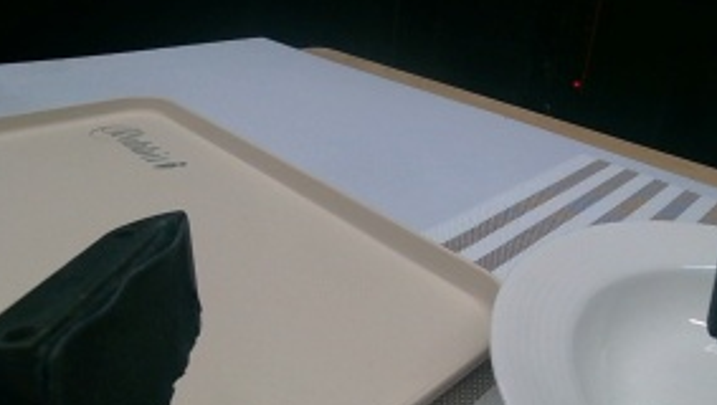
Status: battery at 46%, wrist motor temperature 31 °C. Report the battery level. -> 46%
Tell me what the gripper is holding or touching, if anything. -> Nothing that can be seen
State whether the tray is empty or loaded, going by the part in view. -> The visible part of the tray is empty.
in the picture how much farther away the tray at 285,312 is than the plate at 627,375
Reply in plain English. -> The camera's distance to the tray at 285,312 is greater than its distance to the plate at 627,375 by 4.0 cm.
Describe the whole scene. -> A cream tray with dark script lettering near its far edge lies on a table with a white surface. To its right is a white dish with a wide rim, next to a striped patterned area. Dark gripper parts show at the lower left and right edge, and the background is nearly black.
